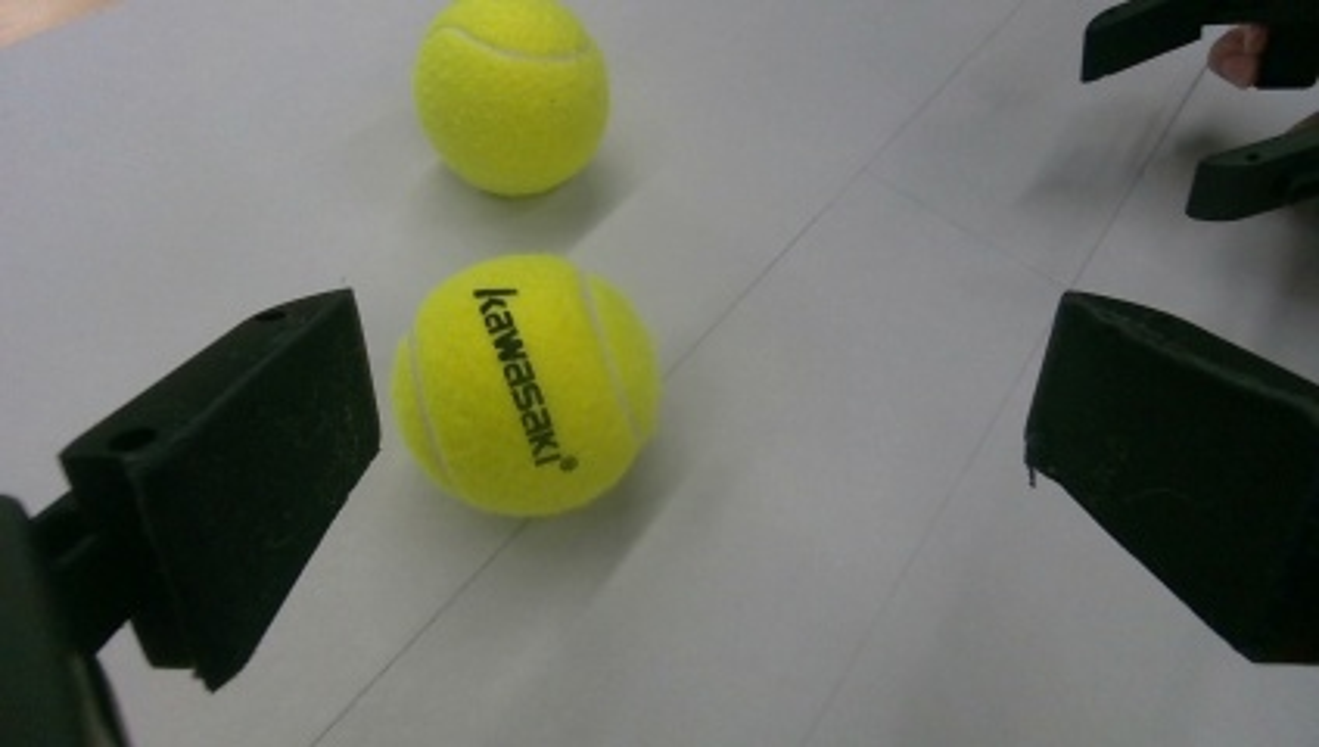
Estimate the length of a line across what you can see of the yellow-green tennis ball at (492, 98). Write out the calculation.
Physical span ~ 6.3 cm
Edges: (415, 98), (608, 98)
Span in pixels = 608 - 415 = 193 px
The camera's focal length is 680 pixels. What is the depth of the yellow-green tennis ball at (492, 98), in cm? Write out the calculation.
Depth = focal length * physical span / span in pixels = 680 * 6.3 / 193 = 22.2 cm
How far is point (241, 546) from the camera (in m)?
0.07
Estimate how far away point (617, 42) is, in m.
0.31
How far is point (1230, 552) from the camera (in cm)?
6.5
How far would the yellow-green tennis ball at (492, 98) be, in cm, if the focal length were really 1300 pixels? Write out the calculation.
Depth = focal length * physical span / span in pixels = 1300 * 6.3 / 193 = 42.4 cm
